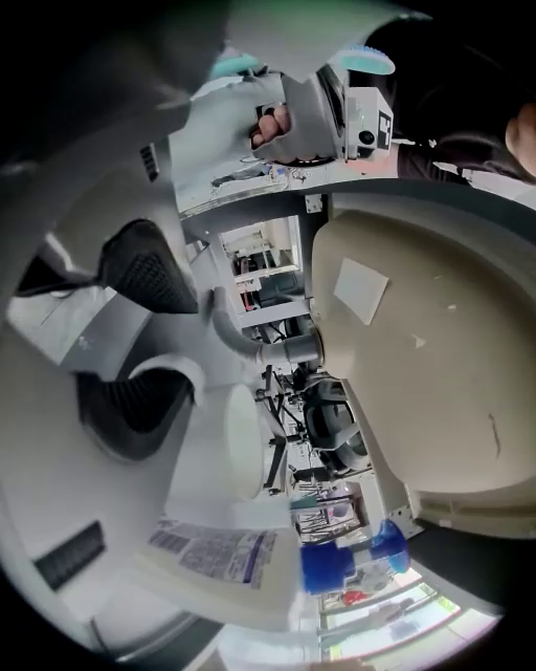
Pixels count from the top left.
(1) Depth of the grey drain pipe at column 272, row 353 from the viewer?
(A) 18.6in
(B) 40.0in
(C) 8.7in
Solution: (C)
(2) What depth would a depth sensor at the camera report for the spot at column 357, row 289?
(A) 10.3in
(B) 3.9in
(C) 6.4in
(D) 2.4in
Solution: (C)
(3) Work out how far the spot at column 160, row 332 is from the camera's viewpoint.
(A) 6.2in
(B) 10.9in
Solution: (A)
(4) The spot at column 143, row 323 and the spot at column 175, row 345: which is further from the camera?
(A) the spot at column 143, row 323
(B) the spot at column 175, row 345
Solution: (B)
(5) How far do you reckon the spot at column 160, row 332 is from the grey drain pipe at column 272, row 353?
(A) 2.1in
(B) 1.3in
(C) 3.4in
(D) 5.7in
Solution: (D)
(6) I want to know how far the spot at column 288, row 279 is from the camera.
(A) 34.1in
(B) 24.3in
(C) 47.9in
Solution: (C)
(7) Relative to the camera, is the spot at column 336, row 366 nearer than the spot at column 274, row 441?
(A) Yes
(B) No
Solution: (A)
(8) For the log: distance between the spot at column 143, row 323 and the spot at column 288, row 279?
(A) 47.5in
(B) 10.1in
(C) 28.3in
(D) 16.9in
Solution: (A)
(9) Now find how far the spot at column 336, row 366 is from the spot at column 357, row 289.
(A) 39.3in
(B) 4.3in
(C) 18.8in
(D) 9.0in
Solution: (B)
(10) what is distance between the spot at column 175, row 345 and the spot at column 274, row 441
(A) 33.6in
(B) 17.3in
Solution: (A)
